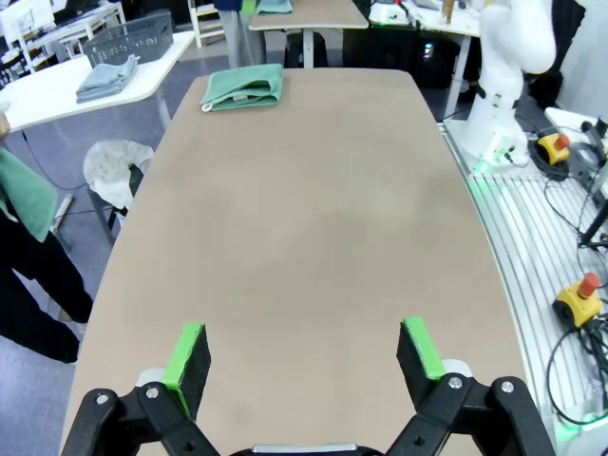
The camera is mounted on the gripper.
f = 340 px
camera range to point <394, 236>: 0.503 m
Distance (point <446, 408>, point <31, 52>): 4.414 m
point <27, 407> distance from lens: 1.062 m
depth reading for point <47, 131>: 2.487 m
more remote of point <31, 52> and point <368, 176>: point <31, 52>
